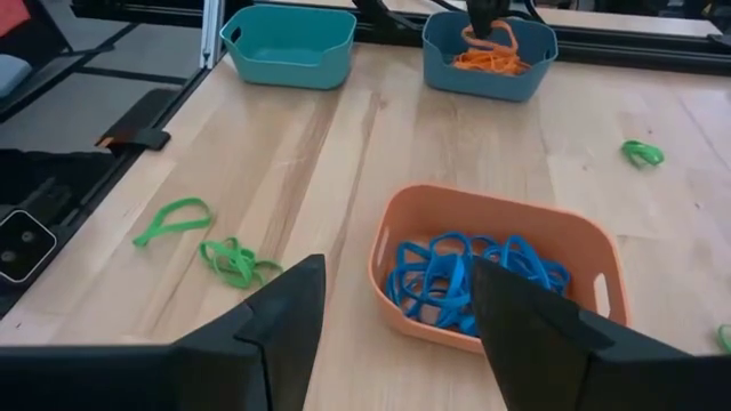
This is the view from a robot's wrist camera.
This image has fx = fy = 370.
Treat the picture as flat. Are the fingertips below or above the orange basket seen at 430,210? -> In the picture, the fingertips are below the orange basket seen at 430,210.
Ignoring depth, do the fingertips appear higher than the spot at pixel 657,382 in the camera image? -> Yes.
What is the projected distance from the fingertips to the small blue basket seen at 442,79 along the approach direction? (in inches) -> 15.0 inches ahead.
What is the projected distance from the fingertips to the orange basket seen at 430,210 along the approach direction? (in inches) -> 6.9 inches ahead.
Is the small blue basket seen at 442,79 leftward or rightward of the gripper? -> Right, I think.
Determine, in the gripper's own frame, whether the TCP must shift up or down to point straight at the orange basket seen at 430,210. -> It's down in the gripper's frame.
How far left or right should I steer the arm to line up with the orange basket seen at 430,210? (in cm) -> Probably 3.8 centimeters to the right.
